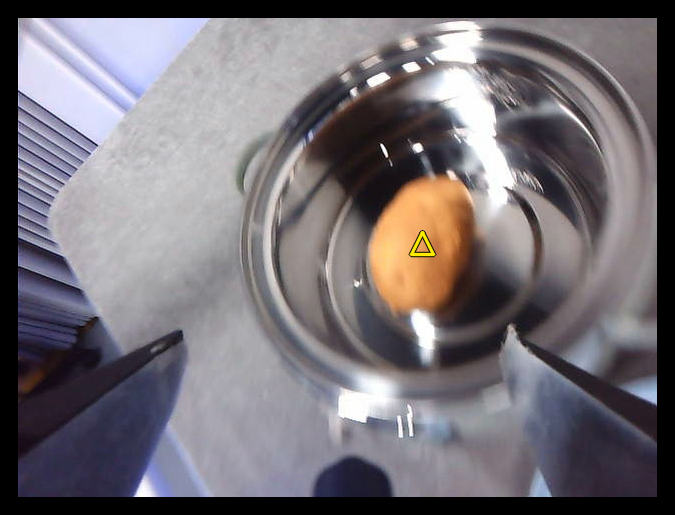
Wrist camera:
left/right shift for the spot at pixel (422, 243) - right by 0.05 m
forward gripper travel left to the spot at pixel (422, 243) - 0.15 m
